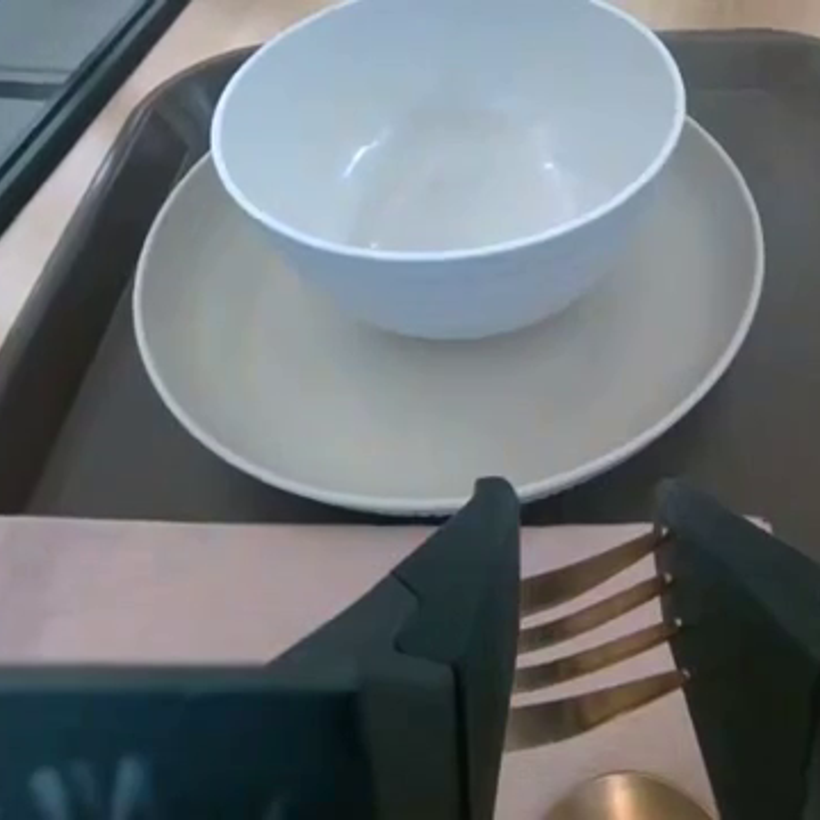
Is the gripper lined up with the white bowl located at [449, 149] to within 30mm? No.
Should the hand be moved left or right to match up with the pinkish-tan napkin located at [130, 586]? Reply in plain English. Looks like left.
Along the tool's pointing axis, how far past the tip is the pinkish-tan napkin located at [130, 586]? No need to be exact. Reply in plain English. I'd say 93mm.
How far forward along the gripper's axis does the white bowl located at [449, 149] sit relative to the gripper's fingertips? No need to be exact. Reply in plain English. Roughly 211mm.
